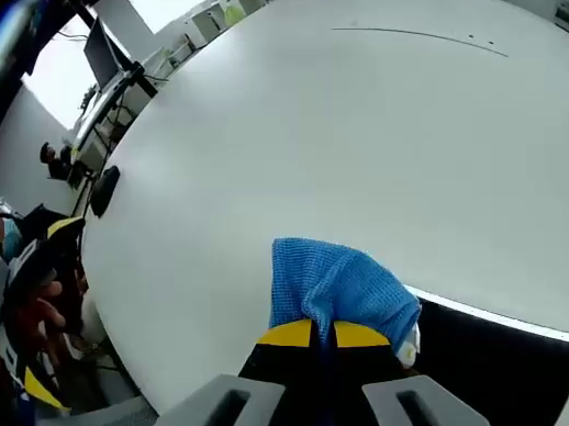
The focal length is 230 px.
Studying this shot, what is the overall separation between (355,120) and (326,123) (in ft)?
0.09

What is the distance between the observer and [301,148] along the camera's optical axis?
0.657ft

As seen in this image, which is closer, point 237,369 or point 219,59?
point 237,369

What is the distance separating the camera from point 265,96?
263mm

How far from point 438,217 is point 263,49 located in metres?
0.41

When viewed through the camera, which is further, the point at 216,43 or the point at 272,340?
the point at 216,43

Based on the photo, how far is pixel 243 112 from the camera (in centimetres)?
26.4

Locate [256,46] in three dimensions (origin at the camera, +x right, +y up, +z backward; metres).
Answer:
(-0.066, 0.332, -0.374)

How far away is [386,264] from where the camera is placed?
0.13 metres

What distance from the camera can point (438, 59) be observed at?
0.627 ft

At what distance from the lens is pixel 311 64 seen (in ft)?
0.86

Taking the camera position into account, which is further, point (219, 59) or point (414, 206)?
point (219, 59)

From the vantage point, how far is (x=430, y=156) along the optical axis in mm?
150

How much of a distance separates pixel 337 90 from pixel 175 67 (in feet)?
16.51

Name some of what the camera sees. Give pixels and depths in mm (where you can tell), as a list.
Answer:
- mirror (495,372)
- cloth (336,280): 109 mm

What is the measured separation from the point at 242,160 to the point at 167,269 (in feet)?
0.43

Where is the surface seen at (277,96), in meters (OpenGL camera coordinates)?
(-0.011, 0.140, -0.253)

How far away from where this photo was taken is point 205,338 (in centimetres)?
16.0
